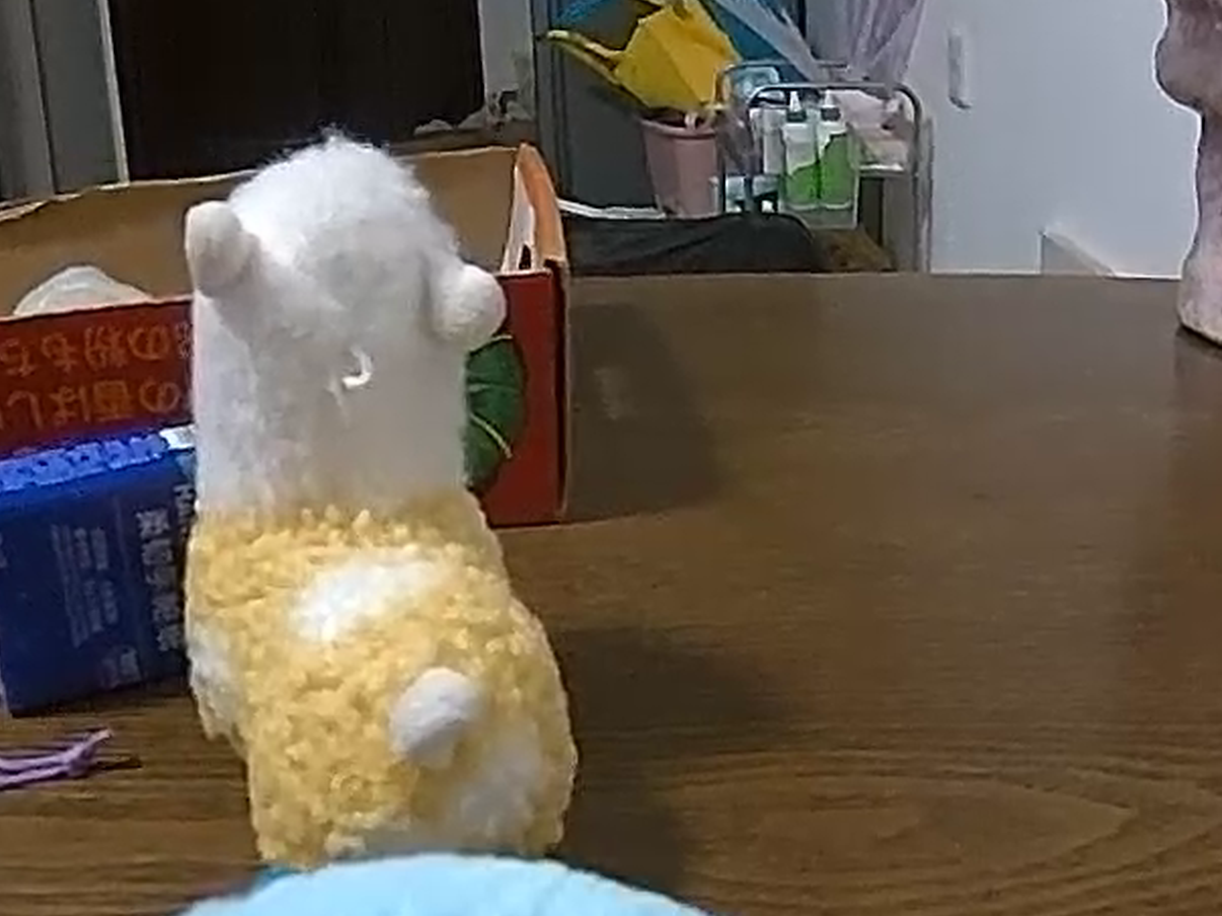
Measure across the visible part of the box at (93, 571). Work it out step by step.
Actual size ≈ 5.6 cm
Edges: (68, 446), (117, 691)
Size in pixels = sqrt((117 - 68)^2 + (691 - 446)^2) = 250 px
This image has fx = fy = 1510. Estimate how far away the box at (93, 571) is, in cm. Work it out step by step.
Depth = focal length * actual size / size in pixels = 1510 * 5.6 / 250 = 33.8 cm
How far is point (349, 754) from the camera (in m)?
0.226
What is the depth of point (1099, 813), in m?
0.265
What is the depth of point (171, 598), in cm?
32.7
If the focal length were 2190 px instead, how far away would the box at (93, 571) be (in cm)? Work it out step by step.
Depth = focal length * actual size / size in pixels = 2190 * 5.6 / 250 = 49.1 cm
